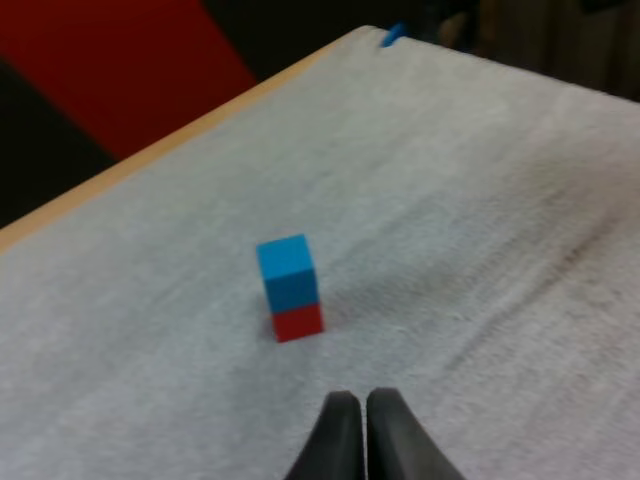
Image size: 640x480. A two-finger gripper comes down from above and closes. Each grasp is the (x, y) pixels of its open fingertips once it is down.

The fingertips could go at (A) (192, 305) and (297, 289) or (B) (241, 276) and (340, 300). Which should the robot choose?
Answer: B

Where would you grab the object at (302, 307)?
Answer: [[253, 293], [328, 273]]

